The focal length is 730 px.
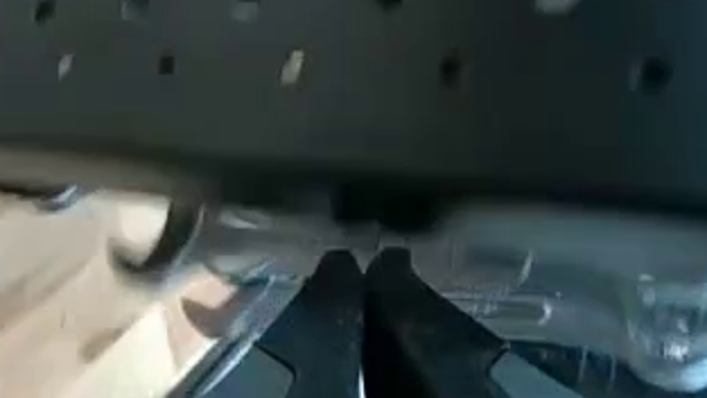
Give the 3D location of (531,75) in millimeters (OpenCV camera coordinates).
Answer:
(24, -17, 102)

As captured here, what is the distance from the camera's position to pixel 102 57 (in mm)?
133

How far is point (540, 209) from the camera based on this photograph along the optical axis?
0.315 feet

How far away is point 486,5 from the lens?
10.9 cm

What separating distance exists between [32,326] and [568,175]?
0.262 m

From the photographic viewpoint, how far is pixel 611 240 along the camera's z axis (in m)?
0.096

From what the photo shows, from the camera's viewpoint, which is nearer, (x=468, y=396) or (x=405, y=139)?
(x=468, y=396)

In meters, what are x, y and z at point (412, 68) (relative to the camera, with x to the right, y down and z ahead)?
(0.009, -0.019, 0.109)

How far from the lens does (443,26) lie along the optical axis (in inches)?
4.34

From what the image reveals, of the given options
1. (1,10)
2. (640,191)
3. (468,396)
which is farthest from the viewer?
(1,10)

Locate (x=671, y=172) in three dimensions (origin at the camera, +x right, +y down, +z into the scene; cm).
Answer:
(3.8, -0.3, 9.1)

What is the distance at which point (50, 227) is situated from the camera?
0.978 ft

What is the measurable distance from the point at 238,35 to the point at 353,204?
0.126 feet

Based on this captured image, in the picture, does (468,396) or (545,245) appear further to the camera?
(545,245)

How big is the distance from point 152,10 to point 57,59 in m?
0.022

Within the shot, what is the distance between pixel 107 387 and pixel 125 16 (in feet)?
0.821

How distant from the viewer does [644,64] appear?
9.8 centimetres

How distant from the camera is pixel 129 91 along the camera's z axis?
12.7 cm

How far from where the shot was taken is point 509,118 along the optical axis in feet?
0.331

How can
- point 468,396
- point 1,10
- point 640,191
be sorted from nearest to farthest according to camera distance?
point 468,396 → point 640,191 → point 1,10

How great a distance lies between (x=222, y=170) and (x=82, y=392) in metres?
0.255

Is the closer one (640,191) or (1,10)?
(640,191)
